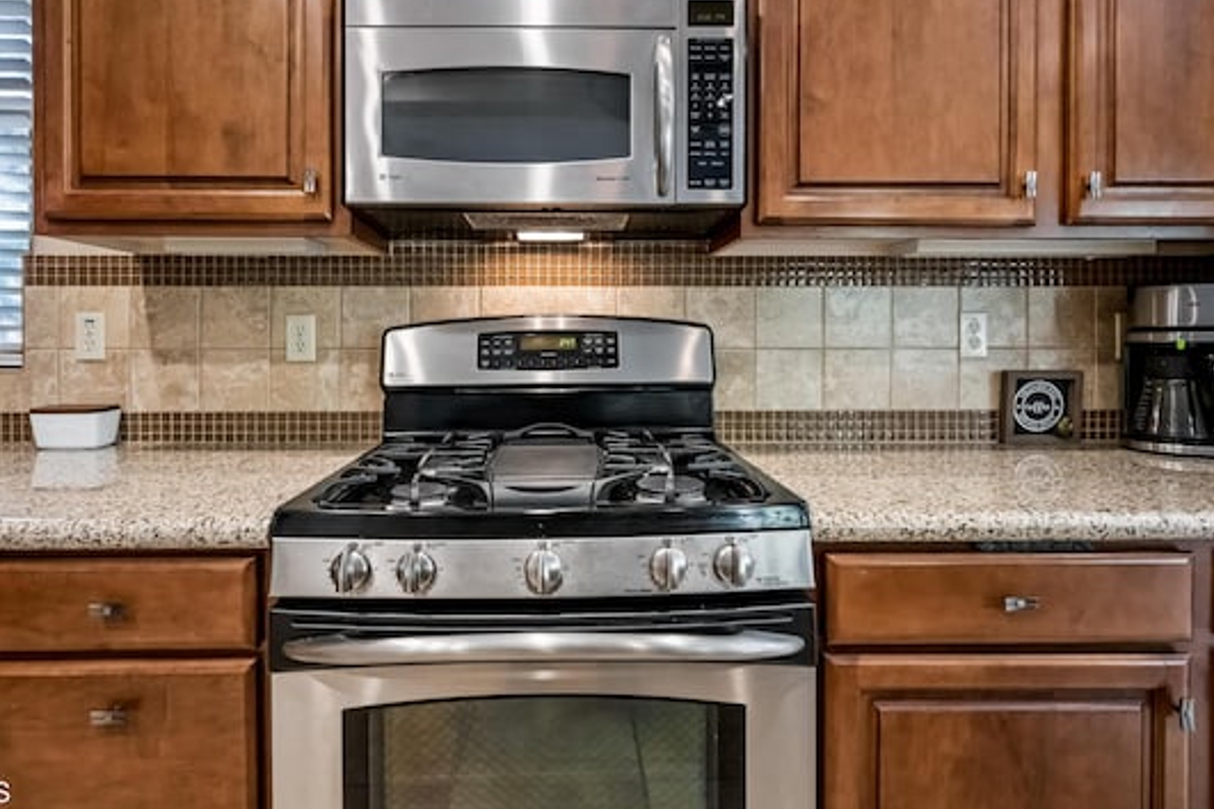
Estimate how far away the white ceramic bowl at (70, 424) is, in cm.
175.9
